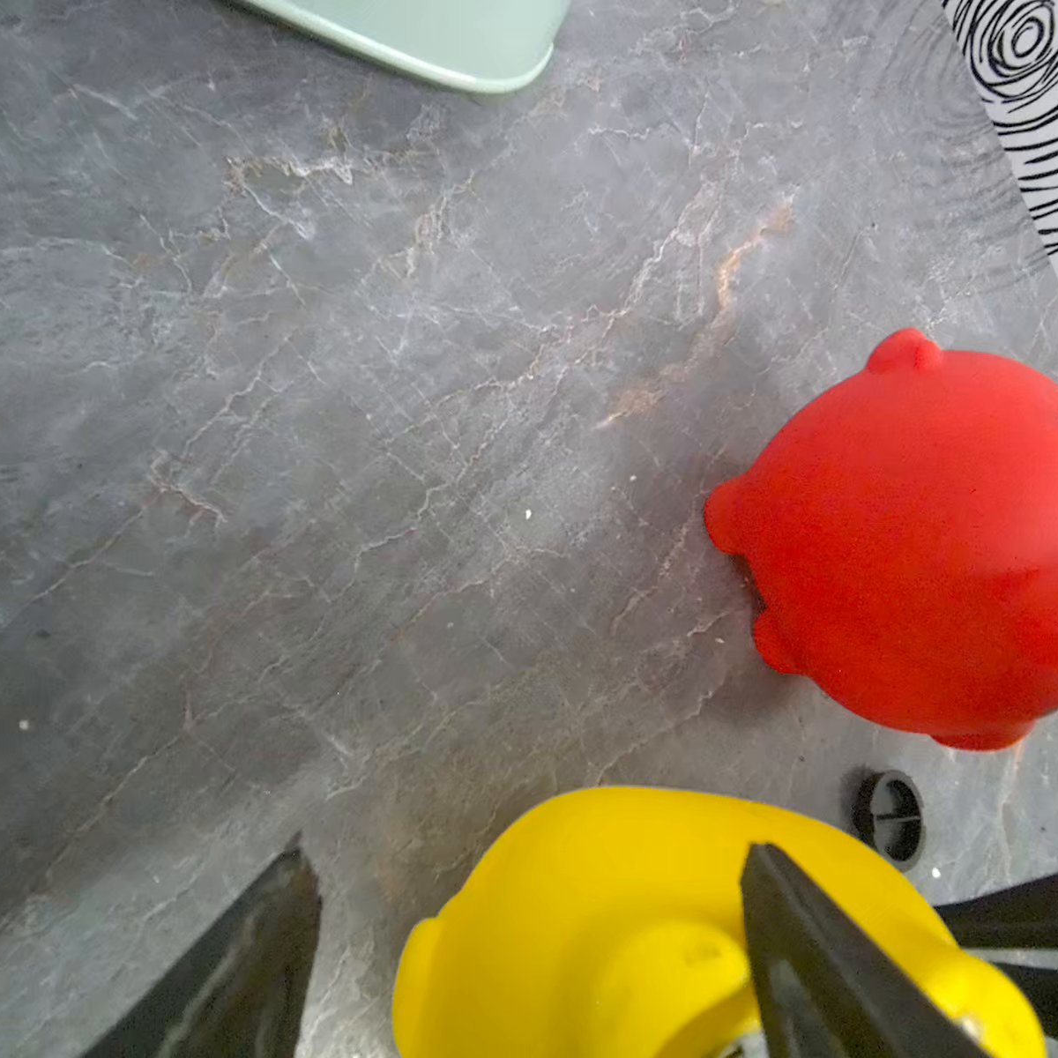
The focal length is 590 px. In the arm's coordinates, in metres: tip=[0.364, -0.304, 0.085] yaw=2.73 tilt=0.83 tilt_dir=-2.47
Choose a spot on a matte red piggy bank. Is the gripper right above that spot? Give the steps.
Matte red piggy bank: at (969, 578)
Where the gripper would land: (397, 798)
Error right in the image ≈ 0.125 m
Error up in the image ≈ 0.052 m
Image right, in the arm's axes = (cos(yaw), sin(yaw)) = (cos(2.73), sin(2.73)) = (-0.916, 0.400)
Image up, in the arm's axes = (-sin(yaw), cos(yaw)) = (-0.400, -0.916)
Move = error right × image right + error up × image up = 0.125 × (-0.916, 0.400) + 0.052 × (-0.400, -0.916) = (-0.135, 0.002) m
New position = tip + move = (0.364, -0.304) + (-0.135, 0.002) = (0.229, -0.302) m
Distance to move = √((-0.135)² + 0.002²) = 0.135 m
Lined up (within 0.02 m)? 0.135 ≥ 0.02, so no
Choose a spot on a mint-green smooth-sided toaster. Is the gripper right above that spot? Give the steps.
Mint-green smooth-sided toaster: at (475, 46)
Where the gripper would land: (397, 798)
Error right in the image ≈ 0.005 m
Error up in the image ≈ 0.209 m
Image right, in the arm's axes = (cos(yaw), sin(yaw)) = (cos(2.73), sin(2.73)) = (-0.916, 0.400)
Image up, in the arm's axes = (-sin(yaw), cos(yaw)) = (-0.400, -0.916)
Move = error right × image right + error up × image up = 0.005 × (-0.916, 0.400) + 0.209 × (-0.400, -0.916) = (-0.088, -0.189) m
New position = tip + move = (0.364, -0.304) + (-0.088, -0.189) = (0.276, -0.493) m
Distance to move = √((-0.088)² + (-0.189)²) = 0.208 m
Lined up (within 0.02 m)? 0.208 ≥ 0.02, so no
